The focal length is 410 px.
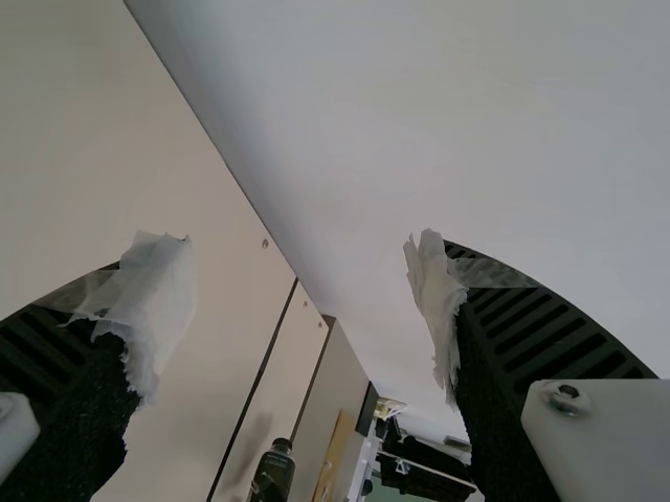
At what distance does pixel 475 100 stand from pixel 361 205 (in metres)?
0.237

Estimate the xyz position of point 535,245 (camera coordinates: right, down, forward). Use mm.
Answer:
(265, 1, 537)

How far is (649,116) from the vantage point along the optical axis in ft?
1.088

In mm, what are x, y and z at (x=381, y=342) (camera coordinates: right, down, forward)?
(126, 265, 1106)

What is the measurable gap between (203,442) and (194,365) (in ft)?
0.468

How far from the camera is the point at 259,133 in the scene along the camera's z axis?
1.633ft

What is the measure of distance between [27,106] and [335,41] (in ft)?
0.787

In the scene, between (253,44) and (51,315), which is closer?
(51,315)

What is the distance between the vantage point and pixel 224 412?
0.609 m

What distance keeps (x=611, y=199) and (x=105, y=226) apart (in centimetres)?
49.1

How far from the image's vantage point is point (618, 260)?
1.641 ft

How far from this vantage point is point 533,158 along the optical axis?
40.6cm

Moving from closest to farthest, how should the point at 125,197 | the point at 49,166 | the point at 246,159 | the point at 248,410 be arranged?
the point at 49,166 < the point at 125,197 < the point at 246,159 < the point at 248,410

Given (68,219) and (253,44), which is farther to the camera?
(253,44)

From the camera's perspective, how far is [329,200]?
588mm

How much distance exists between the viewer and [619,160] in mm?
377

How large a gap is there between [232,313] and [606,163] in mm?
474

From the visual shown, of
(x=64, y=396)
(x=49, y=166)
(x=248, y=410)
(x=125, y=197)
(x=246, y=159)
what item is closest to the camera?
(x=64, y=396)

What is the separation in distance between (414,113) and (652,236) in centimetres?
30.1

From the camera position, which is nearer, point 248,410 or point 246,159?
point 246,159

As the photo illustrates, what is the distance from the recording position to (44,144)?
286 mm

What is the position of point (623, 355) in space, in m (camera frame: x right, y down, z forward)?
(0.054, 0.021, 0.076)

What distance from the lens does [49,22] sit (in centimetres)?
27.2
